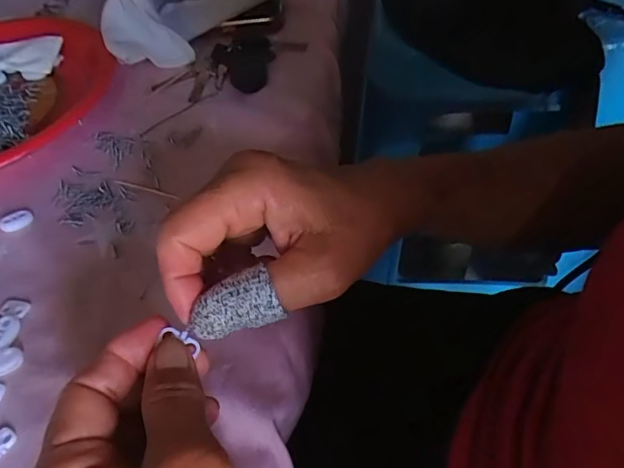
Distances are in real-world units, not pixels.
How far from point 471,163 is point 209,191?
16.3cm

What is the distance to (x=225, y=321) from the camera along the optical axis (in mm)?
207

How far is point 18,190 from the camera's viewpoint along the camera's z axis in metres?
0.369

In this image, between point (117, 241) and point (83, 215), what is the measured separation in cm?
4.4

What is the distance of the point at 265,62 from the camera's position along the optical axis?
1.576 feet

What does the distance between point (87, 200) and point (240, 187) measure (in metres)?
0.209

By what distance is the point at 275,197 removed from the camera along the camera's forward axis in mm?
210

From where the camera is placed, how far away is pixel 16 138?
0.417 meters

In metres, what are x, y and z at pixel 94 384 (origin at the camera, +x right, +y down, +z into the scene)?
(-0.083, 0.058, 0.183)

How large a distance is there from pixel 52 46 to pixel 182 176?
23.5 cm

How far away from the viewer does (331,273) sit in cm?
21.2

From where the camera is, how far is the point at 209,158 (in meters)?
0.387

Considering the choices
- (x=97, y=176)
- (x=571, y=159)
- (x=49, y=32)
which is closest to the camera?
(x=571, y=159)

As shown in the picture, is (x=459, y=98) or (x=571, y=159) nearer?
(x=571, y=159)

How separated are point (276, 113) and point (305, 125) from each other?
2.9 centimetres

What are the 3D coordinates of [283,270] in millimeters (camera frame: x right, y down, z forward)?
(-12, 15, 208)

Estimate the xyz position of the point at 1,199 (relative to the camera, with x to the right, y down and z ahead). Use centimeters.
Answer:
(-23.4, -2.6, 36.7)

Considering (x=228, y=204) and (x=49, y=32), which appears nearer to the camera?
(x=228, y=204)

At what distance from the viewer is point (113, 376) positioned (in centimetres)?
18.7

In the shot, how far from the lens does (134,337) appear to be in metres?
0.199

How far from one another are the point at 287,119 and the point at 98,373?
0.883ft

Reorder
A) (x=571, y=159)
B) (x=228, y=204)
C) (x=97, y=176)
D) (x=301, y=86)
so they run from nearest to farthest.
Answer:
(x=228, y=204)
(x=571, y=159)
(x=97, y=176)
(x=301, y=86)

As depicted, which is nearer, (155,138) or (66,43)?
(155,138)
